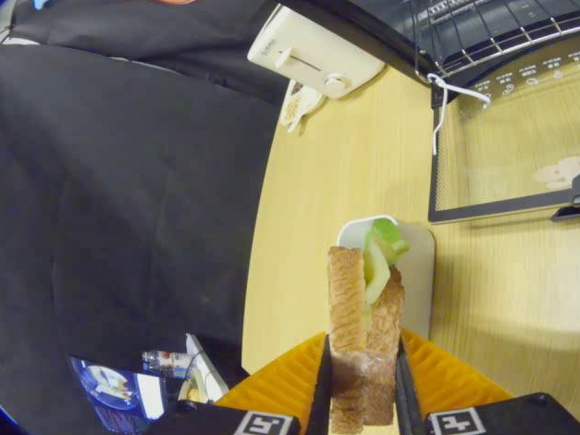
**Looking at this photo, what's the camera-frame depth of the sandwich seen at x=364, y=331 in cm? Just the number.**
10.8

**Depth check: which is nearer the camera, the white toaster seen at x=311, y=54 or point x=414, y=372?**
point x=414, y=372

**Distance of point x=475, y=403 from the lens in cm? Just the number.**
6.0

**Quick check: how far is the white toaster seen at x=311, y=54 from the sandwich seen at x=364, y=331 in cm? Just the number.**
31.9

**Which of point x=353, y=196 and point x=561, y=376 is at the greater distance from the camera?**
point x=353, y=196

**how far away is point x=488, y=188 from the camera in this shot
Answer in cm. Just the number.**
18.1

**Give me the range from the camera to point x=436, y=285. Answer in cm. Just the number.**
19.8

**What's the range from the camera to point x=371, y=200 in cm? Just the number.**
29.1

